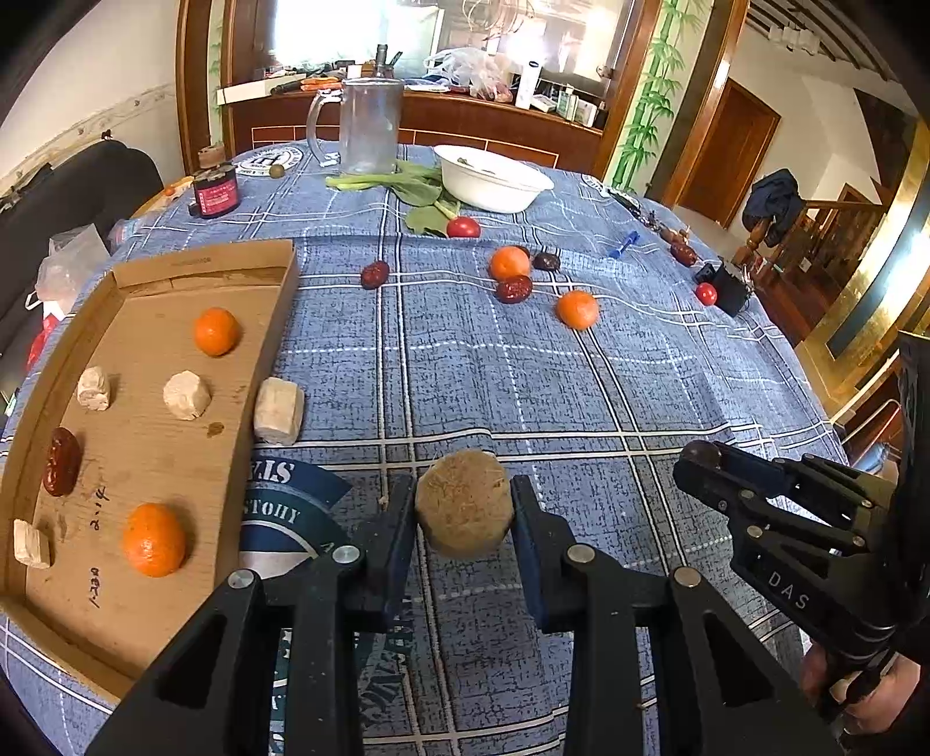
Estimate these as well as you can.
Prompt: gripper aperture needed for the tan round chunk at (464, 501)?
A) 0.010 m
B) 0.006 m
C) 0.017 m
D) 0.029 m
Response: D

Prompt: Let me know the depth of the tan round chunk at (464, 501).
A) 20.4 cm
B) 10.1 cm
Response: B

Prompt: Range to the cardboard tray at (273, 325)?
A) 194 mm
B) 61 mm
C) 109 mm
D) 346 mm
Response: A

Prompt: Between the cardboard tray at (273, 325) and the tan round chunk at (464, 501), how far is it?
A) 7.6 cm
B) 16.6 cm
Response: B

